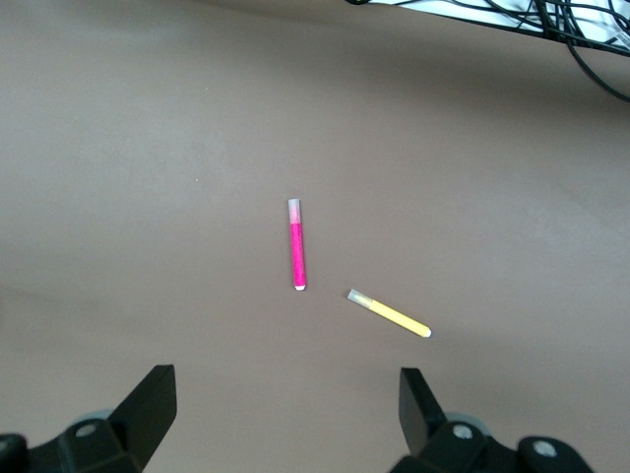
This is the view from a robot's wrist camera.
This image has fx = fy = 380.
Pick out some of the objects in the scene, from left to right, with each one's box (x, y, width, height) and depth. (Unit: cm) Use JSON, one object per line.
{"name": "pink marker", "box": [288, 199, 18, 92], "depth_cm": 55.6}
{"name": "yellow marker", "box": [347, 289, 84, 49], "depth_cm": 55.8}

